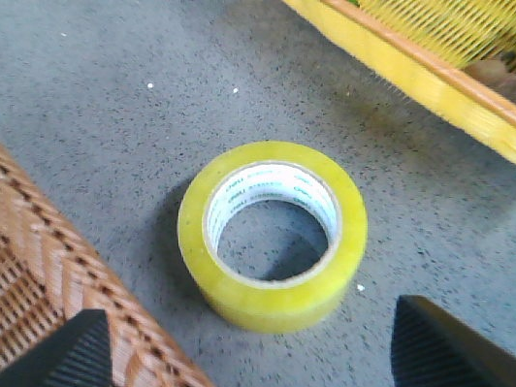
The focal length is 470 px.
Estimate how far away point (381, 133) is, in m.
0.36
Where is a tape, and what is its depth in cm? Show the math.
Location: (273, 170)
Opposite edges: (185, 193), (353, 275)
Span in the image = sqrt((353 - 185)^2 + (275 - 193)^2) = 187 px
Real span: about 11.0 cm
Distance = focal length * real span / span in the image = 470 * 11.0 / 187 = 27.6 cm
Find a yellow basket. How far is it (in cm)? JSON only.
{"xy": [389, 41], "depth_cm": 32.4}
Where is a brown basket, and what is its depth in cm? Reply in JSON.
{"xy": [26, 272], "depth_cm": 31.0}
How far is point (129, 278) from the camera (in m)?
0.32
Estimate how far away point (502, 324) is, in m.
0.29
